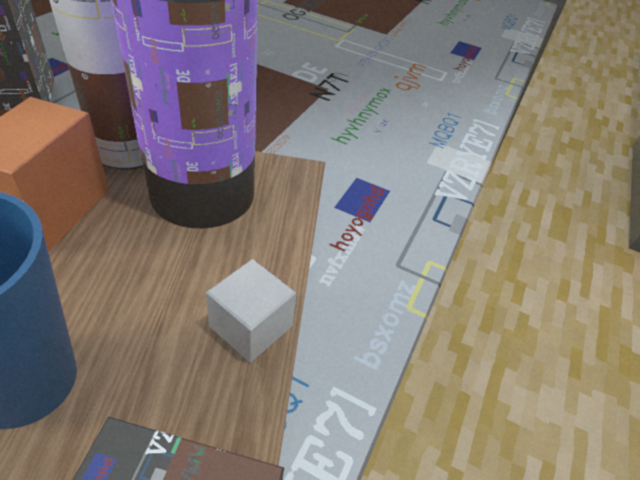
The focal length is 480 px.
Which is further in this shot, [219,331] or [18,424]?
[219,331]

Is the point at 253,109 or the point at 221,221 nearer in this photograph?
the point at 253,109

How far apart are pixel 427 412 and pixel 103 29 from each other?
906 mm

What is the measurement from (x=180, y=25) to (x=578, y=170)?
1706 mm

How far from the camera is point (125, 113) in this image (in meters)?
0.332

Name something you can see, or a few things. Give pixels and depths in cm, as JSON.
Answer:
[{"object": "box", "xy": [51, 164], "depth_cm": 28.5}]

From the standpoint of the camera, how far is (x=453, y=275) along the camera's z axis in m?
1.247

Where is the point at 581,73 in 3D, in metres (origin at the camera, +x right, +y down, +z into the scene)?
(1.188, -0.757, 2.194)

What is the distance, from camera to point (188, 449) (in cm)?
17.0

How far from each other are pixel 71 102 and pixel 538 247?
1.257 m

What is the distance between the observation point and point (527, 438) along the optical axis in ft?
3.160

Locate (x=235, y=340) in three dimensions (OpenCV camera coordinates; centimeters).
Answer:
(-4.6, 5.5, 26.3)

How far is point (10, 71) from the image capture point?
0.373 m

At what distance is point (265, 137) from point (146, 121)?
5.94 inches

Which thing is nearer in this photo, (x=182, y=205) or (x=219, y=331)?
(x=219, y=331)

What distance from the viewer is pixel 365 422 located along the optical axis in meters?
0.252

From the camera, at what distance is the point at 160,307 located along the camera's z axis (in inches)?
11.26

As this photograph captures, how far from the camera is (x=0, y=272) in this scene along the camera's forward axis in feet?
0.740
